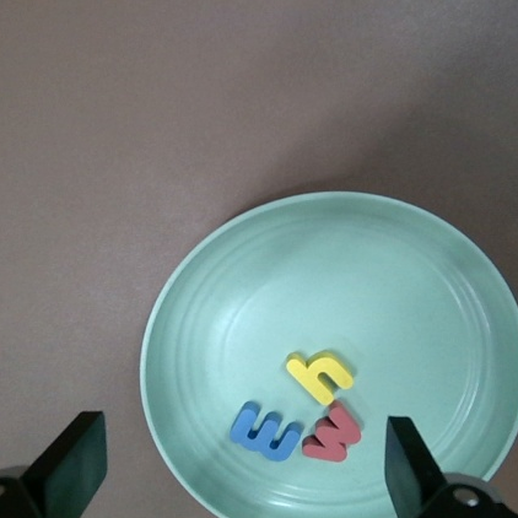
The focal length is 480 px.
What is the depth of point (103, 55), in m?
0.242
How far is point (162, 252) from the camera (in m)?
0.261
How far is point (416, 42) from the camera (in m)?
0.237
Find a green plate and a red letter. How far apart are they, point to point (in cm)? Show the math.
Green plate: at (373, 265), depth ≈ 25.2 cm
Red letter: at (332, 433), depth ≈ 26.8 cm
Difference in the image plane ≈ 9.7 cm
Depth difference = 26.8 - 25.2 = 1.6 cm
Total distance = √(difference in the image plane² + depth difference²) = √(9.7² + 1.6²) = 9.8 cm
